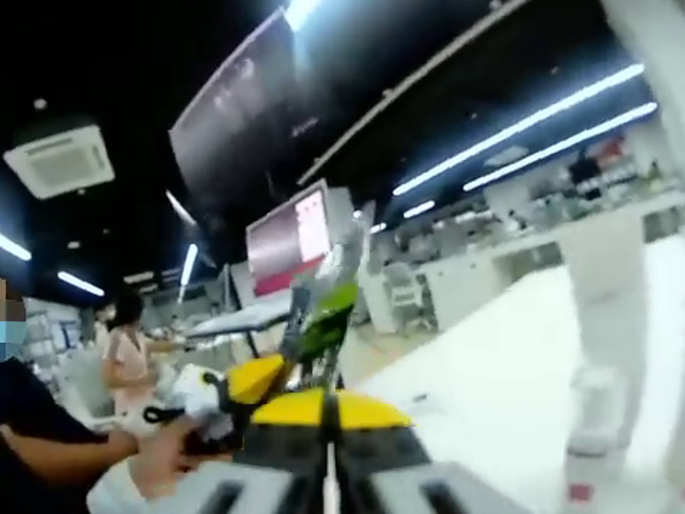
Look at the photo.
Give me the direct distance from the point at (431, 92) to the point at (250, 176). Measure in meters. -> Around 3.24 meters
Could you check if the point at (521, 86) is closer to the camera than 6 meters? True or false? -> True
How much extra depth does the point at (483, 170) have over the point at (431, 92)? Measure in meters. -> Around 1.85 meters
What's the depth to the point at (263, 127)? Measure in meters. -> Around 0.67 meters
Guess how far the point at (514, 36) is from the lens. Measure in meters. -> Around 1.98 meters
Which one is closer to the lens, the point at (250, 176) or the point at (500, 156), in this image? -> The point at (250, 176)
